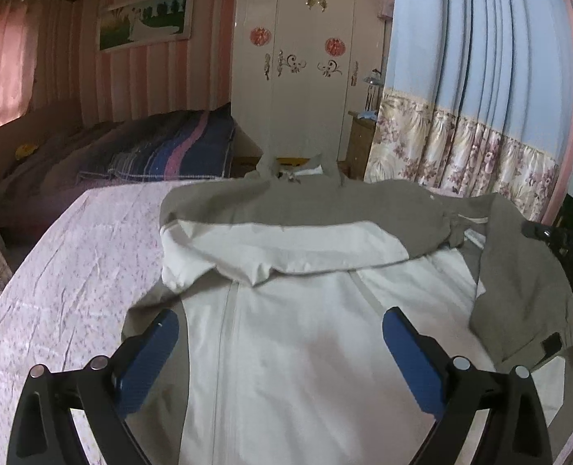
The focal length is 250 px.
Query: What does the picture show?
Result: A grey and white garment is spread out on a small-patterned sheet in a bedroom, with black gripper parts at the lower left and right.
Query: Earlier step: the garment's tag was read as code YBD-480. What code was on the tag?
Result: YBD-480
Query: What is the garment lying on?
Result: It is lying on a light sheet with a small reddish pattern.
Query: Is the spot at pixel (445,70) less than 900 mm from the camera?
Result: yes
